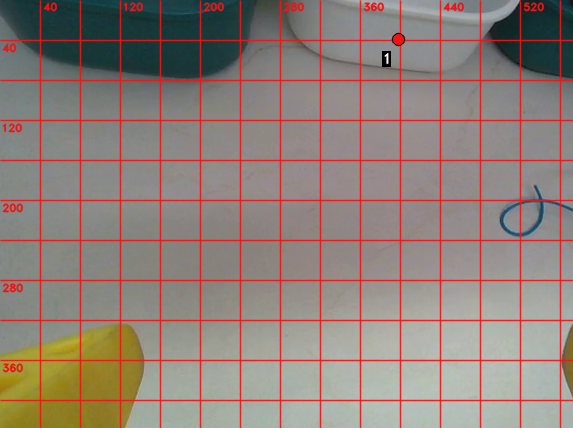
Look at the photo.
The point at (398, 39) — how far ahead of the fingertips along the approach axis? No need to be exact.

Around 22cm.

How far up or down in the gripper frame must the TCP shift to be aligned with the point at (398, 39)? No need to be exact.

4cm up.

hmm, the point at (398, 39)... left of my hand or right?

Right.

